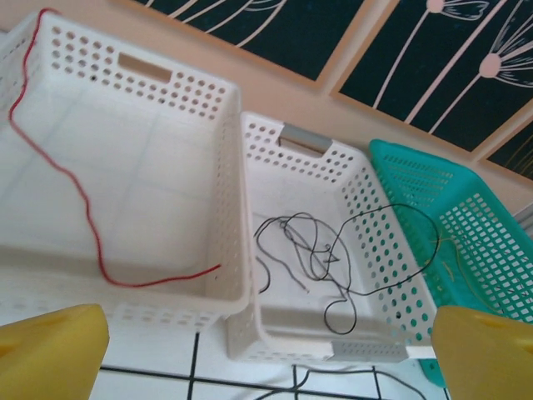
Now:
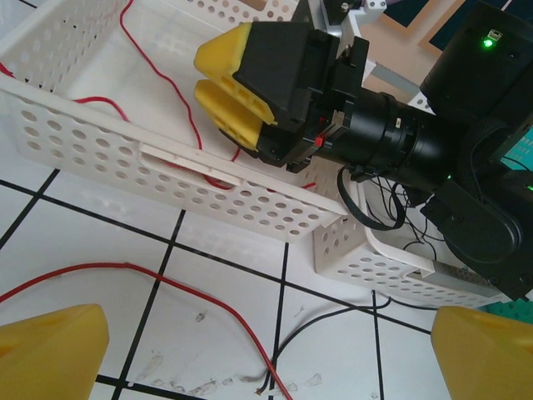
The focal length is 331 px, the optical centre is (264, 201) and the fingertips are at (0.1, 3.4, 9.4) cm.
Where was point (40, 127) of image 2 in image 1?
out of view
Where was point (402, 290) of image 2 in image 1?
[318, 362]
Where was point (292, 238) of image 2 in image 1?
[200, 329]
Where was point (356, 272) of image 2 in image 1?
[265, 356]
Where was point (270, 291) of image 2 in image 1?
[176, 394]
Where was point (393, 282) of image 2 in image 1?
[305, 359]
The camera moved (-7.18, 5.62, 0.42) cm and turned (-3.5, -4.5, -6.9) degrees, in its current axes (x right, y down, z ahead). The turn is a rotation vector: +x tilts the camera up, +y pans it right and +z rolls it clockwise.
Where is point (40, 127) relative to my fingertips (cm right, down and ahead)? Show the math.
Match in image 1: out of view, so can't triangulate
Depth ≈ 20.5 cm
Right of the camera ≈ -14.1 cm
Down from the camera ≈ -4.7 cm
Offset = (right, down, depth) − fingertips = (-14.1, -4.7, 20.5) − (0.1, 3.4, 9.4) = (-14.2, -8.1, 11.1) cm
Is that point where the fingertips would close? no
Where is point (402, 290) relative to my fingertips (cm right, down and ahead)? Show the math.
Match in image 1: (318, 362)
Lens distortion: small
Corrected for the turn = (318, 362) rotated by (3.5, 4.5, 6.9) degrees = (325, 346)
Parallax in x = 325 − 402 = -77 px
Pixels from centre = 325 − 264 = 61 px
Depth = (focal length × move right − pixels from centre × move ahead) / parallax = (331 × (-7.18) − 61 × 0.42) / (-77) = (-2376.58 − 25.62) / (-77) = -2402.2 / (-77) = 31.2 cm
Right of the camera ≈ 13.2 cm
Down from the camera ≈ 8.4 cm
Offset = (right, down, depth) − fingertips = (13.2, 8.4, 31.2) − (0.1, 3.4, 9.4) = (13.1, 5.0, 21.8) cm
Is that point where the fingertips would close? no
